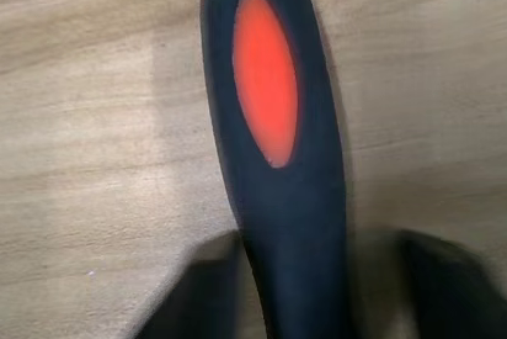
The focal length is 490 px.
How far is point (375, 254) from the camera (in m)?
0.104
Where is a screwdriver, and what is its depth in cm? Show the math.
Pixel: (265, 61)
Edges: (241, 232), (345, 213)
Span in the image = √((345 − 241)² + (232 − 213)²) = 106 px
True span ≈ 2.1 cm
Distance from the camera = focal length × true span / span in the image = 490 × 2.1 / 106 = 9.7 cm
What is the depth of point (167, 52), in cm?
12.2
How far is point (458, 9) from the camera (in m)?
0.119
